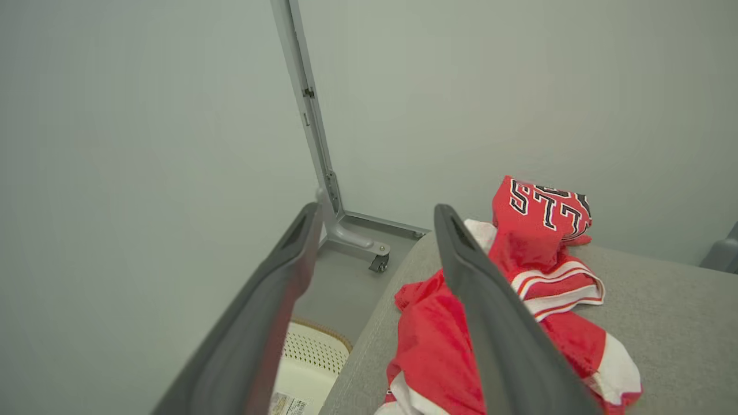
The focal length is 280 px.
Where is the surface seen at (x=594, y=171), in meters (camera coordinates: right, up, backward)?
(0.455, 0.048, -0.568)

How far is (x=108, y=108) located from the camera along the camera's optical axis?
1.270 ft

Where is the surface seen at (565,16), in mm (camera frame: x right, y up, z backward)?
(329, 301, -466)

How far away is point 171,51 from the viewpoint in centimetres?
44.4

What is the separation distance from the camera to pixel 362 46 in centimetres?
64.7

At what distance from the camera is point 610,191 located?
572 millimetres

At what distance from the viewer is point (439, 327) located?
261 mm

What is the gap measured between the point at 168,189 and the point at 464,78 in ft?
2.002

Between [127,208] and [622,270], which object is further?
[127,208]

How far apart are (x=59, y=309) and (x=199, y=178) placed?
28.1 cm

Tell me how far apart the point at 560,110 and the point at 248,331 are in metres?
0.651

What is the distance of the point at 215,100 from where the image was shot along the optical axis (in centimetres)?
53.3

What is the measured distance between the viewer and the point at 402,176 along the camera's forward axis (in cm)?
79.1

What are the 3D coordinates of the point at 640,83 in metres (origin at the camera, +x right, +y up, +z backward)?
(0.461, 0.190, -0.467)

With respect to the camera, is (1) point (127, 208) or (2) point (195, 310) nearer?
(1) point (127, 208)

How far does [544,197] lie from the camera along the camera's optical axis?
13.35 inches

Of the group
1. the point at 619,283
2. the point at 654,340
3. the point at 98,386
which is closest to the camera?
the point at 654,340

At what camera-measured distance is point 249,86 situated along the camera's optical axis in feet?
1.946

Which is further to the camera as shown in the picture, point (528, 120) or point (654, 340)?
point (528, 120)

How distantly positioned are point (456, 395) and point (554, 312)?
5.63 inches

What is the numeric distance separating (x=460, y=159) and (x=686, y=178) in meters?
0.418

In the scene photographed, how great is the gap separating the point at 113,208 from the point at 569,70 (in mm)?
801

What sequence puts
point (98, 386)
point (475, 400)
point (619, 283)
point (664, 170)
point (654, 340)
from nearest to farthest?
point (475, 400) → point (654, 340) → point (619, 283) → point (98, 386) → point (664, 170)
